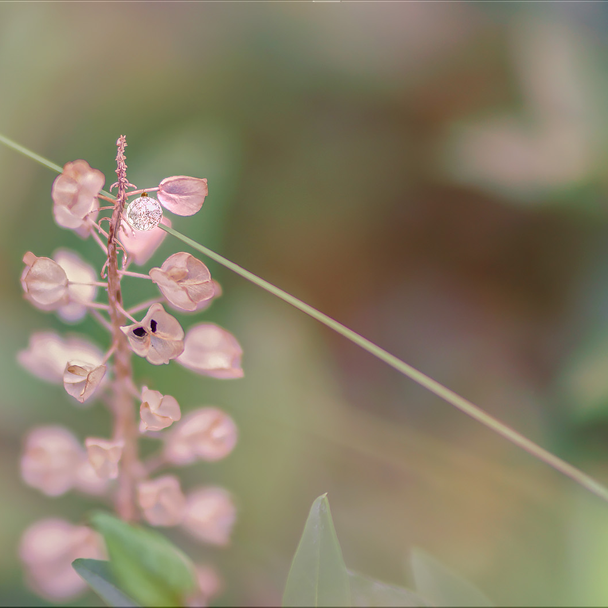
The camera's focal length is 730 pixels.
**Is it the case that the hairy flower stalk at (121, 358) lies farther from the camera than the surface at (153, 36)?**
No.

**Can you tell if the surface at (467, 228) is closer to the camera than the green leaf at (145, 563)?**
No.

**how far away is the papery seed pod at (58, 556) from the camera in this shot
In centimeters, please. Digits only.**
6

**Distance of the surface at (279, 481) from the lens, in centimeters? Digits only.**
8

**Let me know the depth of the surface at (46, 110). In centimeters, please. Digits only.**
9

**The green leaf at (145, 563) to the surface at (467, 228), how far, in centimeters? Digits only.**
6

